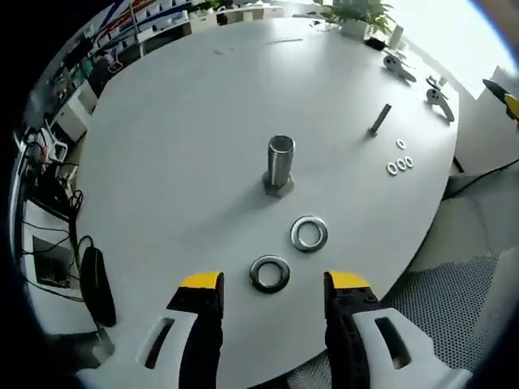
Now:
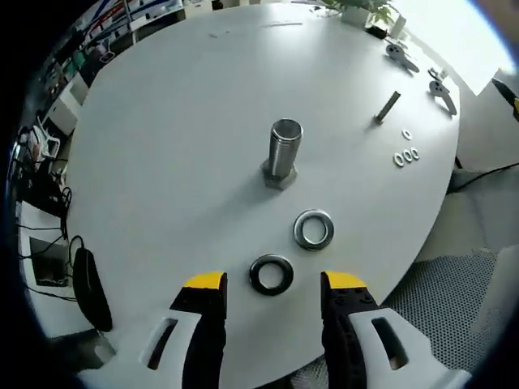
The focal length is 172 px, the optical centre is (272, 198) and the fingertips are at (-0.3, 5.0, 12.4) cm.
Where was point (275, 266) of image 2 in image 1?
[273, 266]
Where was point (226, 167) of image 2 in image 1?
[230, 177]
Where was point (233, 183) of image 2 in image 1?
[235, 192]
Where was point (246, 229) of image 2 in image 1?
[247, 233]
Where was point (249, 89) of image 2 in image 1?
[251, 105]
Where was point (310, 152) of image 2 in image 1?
[308, 163]
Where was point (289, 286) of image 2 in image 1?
[286, 285]
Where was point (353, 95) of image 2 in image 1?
[350, 108]
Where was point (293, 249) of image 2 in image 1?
[290, 251]
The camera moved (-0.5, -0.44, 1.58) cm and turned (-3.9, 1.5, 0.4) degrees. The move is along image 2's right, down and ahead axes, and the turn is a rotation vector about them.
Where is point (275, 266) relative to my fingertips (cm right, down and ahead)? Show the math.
Match in image 1: (273, 266)
Lens distortion: too large to triangulate
Estimated depth ≈ 13.6 cm
Right of the camera ≈ 0.3 cm
Down from the camera ≈ 5.7 cm
Offset = (right, down, depth) − fingertips = (0.3, 5.7, 13.6) − (-0.3, 5.0, 12.4) = (0.6, 0.7, 1.2) cm
Would the fingertips close on that exact spot? maybe
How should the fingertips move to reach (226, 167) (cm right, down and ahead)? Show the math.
Match in image 1: (230, 177)
Lens distortion: small
Without the rotation = (230, 177) rotated by (3.9, -1.5, -0.4) degrees = (225, 165)
Shift in y = 165 − 167 = -2 px, too small to triangulate
Estimated depth ≈ 15.8 cm
Right of the camera = (x − centre x) × depth ÷ focal length = (226 − 272) × 15.8 ÷ 172 = -4.2 cm
Down from the camera = (y − centre y) × depth ÷ focal length = (167 − 198) × 15.8 ÷ 172 = -2.8 cm
Offset = (right, down, depth) − fingertips = (-4.2, -2.8, 15.8) − (-0.3, 5.0, 12.4) = (-3.9, -7.8, 3.4) cm
Would the fingertips close on that exact spot? no
